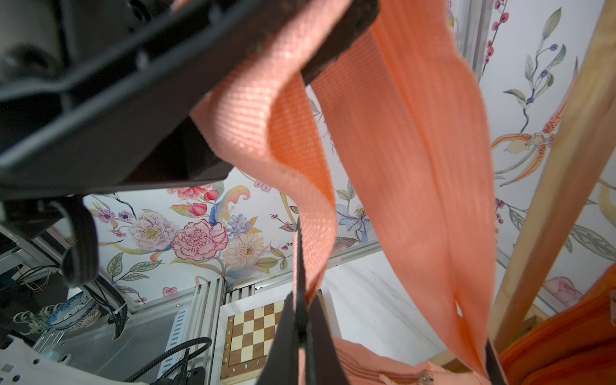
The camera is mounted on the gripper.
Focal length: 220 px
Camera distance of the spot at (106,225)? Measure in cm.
52.9 centimeters
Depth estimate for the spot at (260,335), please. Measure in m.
0.480 meters
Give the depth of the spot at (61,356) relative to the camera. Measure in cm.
59.0 centimeters
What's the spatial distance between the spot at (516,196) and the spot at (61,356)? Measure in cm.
121.6 centimeters
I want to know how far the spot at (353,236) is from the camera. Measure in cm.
68.6 centimeters
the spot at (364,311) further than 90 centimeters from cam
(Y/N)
N
